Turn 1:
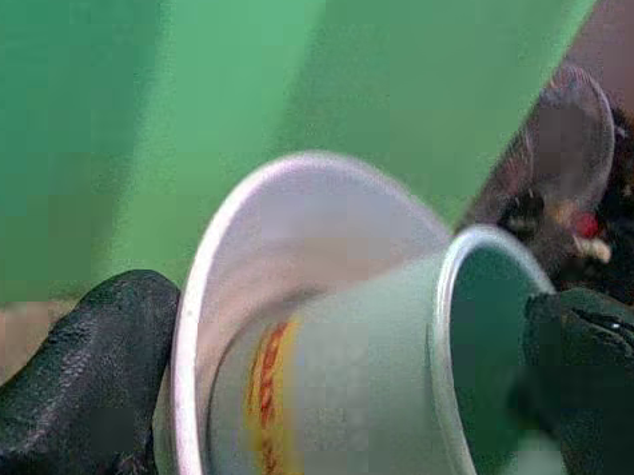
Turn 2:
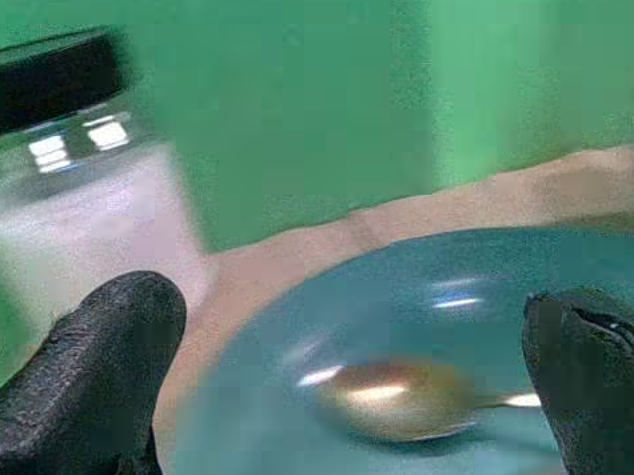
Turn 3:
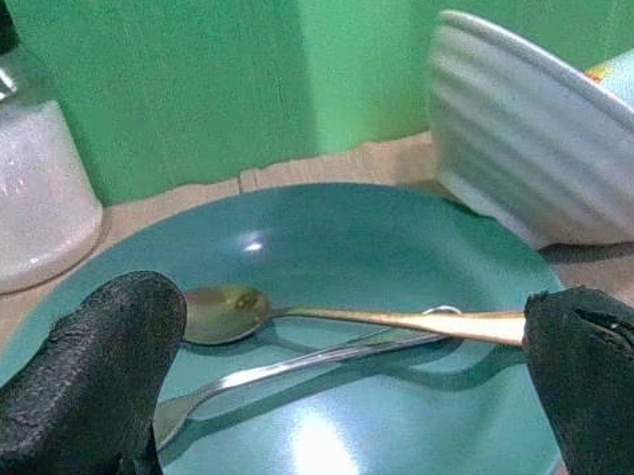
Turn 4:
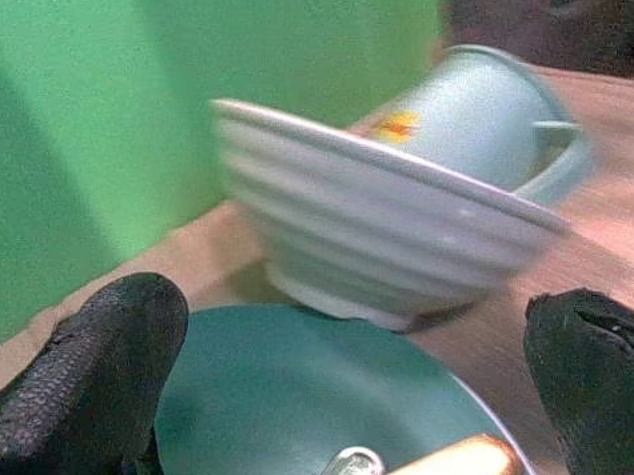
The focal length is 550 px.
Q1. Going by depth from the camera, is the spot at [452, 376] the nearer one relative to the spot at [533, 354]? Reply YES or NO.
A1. NO.

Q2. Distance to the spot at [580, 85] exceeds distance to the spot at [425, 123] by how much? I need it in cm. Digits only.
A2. 15.8

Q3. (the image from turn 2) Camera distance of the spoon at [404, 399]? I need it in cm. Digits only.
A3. 20.9

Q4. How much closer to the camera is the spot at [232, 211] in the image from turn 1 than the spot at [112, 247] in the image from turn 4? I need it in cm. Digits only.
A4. 23.5

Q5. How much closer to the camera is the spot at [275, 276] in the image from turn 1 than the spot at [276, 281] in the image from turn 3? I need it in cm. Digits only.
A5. 13.4

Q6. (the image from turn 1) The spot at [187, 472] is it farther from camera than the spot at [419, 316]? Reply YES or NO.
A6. NO.

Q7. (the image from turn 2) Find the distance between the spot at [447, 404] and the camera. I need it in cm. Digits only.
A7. 20.5

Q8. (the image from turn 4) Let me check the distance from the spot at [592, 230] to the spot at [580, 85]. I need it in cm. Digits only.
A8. 15.8

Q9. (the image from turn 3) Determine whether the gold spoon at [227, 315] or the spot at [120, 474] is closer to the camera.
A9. spot at [120, 474]

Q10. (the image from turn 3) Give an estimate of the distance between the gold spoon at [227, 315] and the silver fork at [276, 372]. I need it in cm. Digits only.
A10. 4.2

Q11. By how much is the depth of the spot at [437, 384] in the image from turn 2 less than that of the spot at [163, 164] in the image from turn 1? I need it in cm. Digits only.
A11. 8.0

